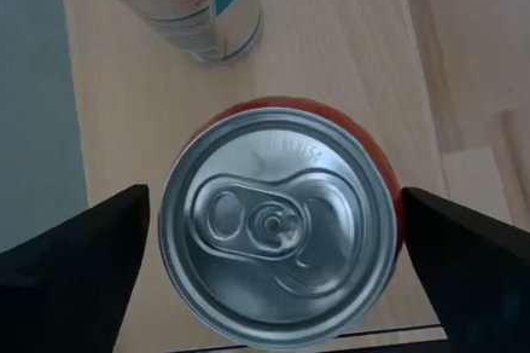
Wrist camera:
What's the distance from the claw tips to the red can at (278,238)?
0.8 in.
